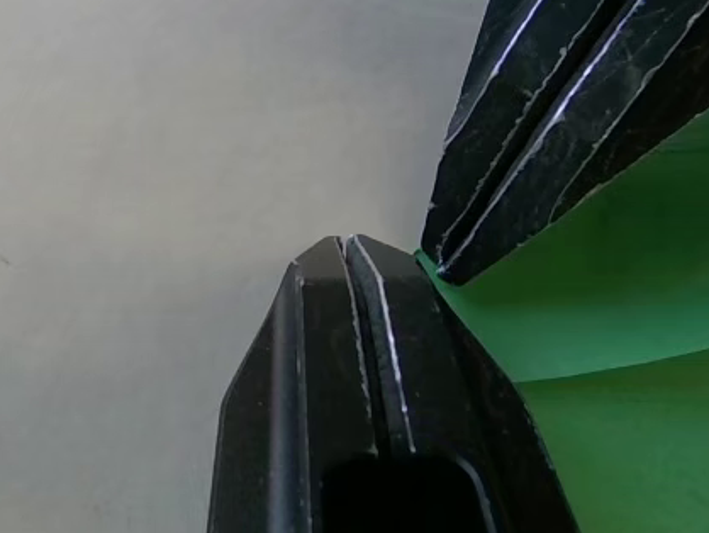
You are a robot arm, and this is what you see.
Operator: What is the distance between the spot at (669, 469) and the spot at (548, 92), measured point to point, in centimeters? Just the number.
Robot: 4.9
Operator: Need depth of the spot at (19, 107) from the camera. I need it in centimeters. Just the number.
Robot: 11.3
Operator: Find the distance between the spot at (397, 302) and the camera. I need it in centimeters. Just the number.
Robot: 7.5
